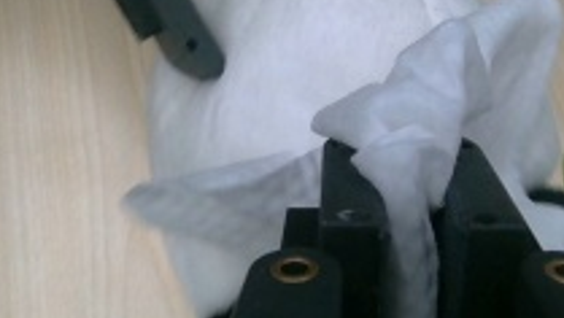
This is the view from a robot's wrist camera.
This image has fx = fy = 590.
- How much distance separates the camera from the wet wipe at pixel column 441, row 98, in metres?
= 0.090
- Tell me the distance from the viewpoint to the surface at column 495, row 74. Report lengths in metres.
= 0.112
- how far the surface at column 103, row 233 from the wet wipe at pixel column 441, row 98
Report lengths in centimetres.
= 18.4
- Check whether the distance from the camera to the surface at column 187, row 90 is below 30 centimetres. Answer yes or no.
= Yes
